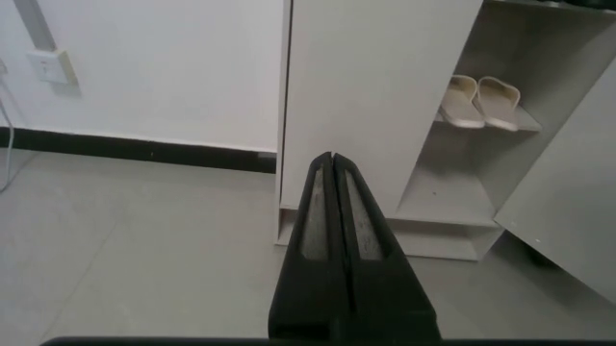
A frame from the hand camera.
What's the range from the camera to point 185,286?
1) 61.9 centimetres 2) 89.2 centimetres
1)
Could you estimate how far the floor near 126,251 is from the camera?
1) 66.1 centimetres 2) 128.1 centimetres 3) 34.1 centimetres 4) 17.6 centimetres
1)
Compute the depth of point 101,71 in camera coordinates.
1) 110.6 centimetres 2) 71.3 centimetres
2)
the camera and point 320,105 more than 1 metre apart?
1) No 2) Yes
1)
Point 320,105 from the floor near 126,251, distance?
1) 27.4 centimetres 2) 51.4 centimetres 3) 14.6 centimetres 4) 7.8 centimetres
2)
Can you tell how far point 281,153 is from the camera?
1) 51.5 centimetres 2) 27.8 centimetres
1)
